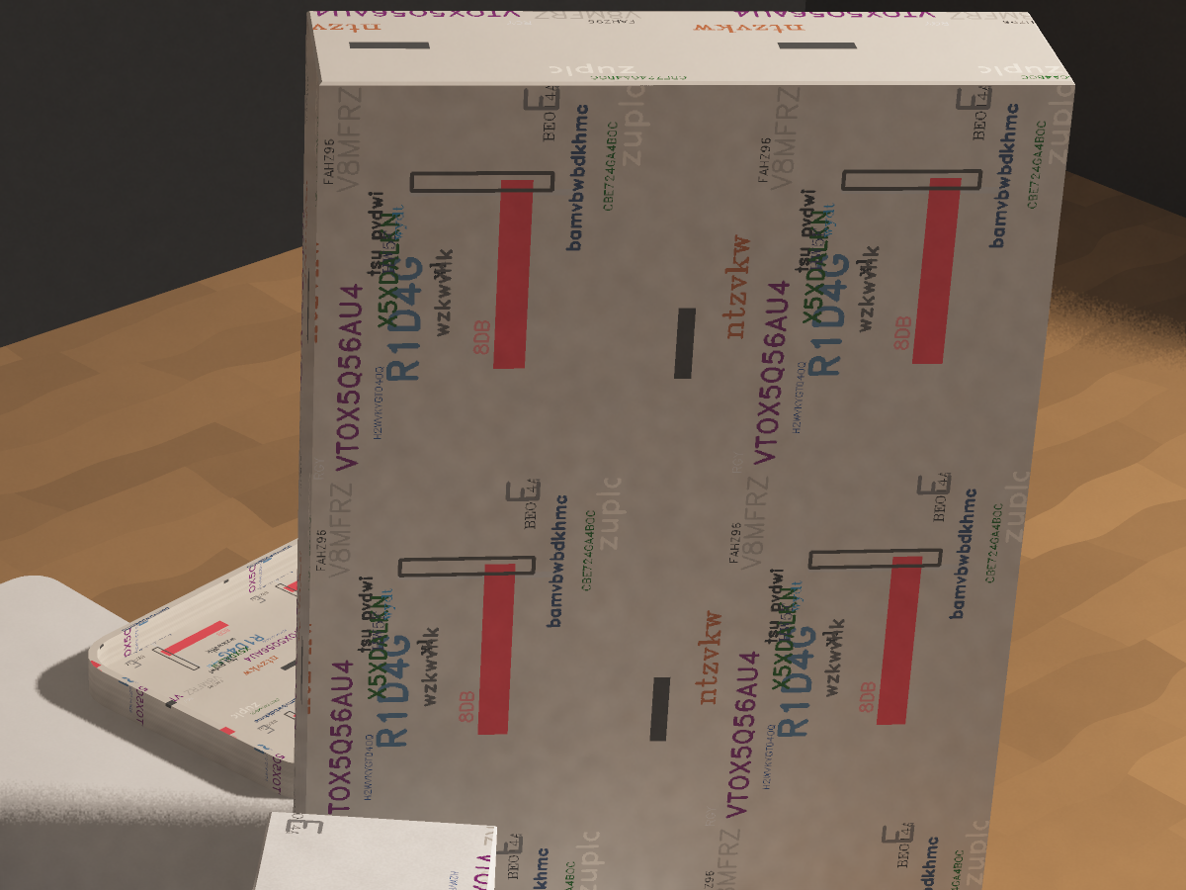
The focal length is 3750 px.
How far apart, point to point, are the box at 671,433 and the spot at pixel 405,108?
Answer: 0.12 meters
How much deeper does the spot at pixel 1165,325 sit in the image than the box at 671,433?
Answer: 0.49 meters
What's the distance from my viewpoint to the spot at pixel 589,858?
Answer: 1.09 meters
